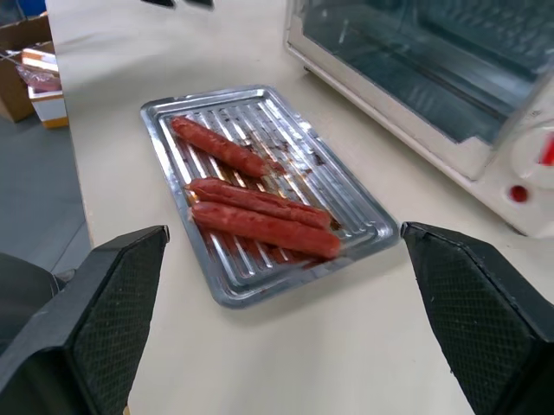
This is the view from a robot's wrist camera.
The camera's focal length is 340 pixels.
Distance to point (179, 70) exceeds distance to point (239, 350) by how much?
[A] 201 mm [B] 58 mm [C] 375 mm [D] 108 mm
A
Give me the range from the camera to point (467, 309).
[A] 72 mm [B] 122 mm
A
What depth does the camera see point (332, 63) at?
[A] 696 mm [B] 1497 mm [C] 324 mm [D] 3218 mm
C
